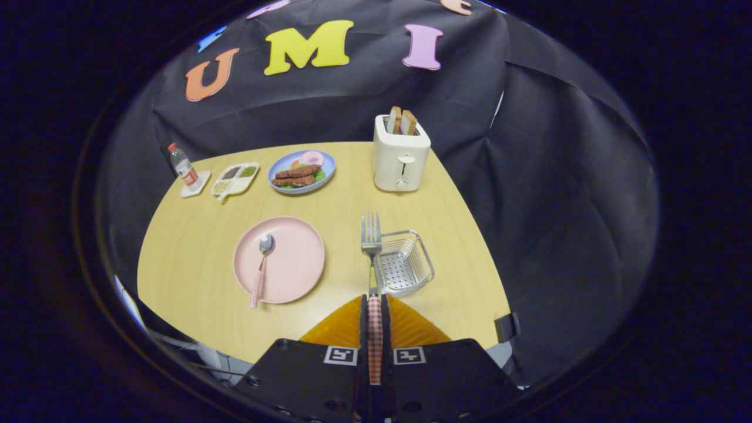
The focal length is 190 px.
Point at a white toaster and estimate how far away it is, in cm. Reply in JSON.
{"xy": [400, 150], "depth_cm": 38.8}
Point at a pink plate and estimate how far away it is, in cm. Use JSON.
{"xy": [294, 268], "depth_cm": 32.2}
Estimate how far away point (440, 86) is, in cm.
58.0
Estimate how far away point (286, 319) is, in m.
0.25
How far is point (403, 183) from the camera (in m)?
0.46
